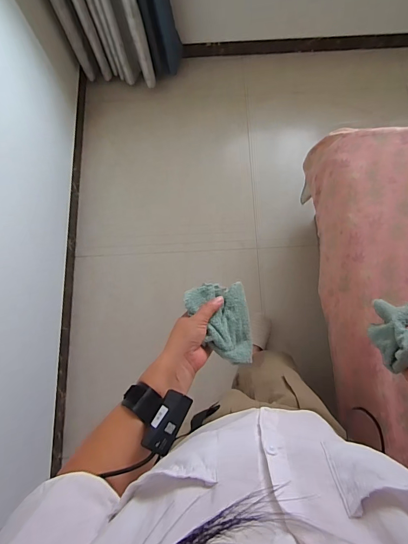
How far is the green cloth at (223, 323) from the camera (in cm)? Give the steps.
Edges: (237, 281), (236, 364)
Actual size ≈ 12.6 cm
Size in pixels = √((237 - 236)² + (364 - 281)²) = 83 px
Focal length ≈ 350 px
Distance = focal length · actual size / size in pixels = 350 · 12.6 / 83 = 53.1 cm
